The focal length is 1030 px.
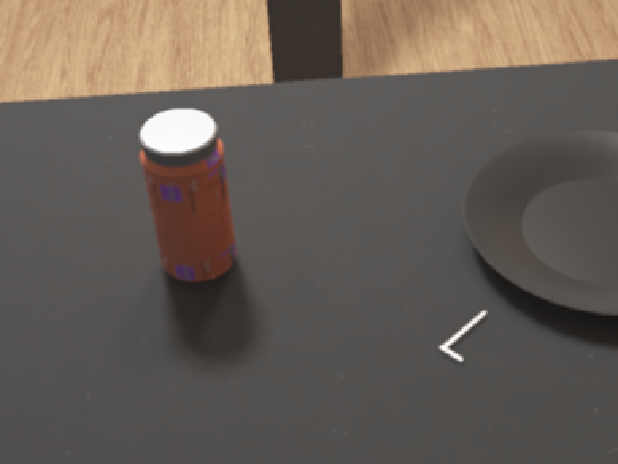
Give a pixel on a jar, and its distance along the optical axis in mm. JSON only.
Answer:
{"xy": [188, 194], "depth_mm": 767}

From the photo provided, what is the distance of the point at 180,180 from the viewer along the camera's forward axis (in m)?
0.758

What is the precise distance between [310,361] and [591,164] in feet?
1.083

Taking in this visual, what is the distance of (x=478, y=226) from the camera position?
0.840m

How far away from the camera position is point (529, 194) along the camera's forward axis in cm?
88.8

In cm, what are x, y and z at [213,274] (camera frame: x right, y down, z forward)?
(-7.7, 3.4, 82.5)

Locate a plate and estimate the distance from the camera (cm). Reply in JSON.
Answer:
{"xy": [609, 221], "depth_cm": 85.9}

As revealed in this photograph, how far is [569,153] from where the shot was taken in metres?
0.916

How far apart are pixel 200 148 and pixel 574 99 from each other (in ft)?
1.401

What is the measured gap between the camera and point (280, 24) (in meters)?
2.082

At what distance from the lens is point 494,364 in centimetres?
75.1

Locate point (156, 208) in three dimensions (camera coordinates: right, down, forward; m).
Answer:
(-0.117, -0.017, 0.788)

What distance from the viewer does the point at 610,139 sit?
920 millimetres

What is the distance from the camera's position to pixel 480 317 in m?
0.784
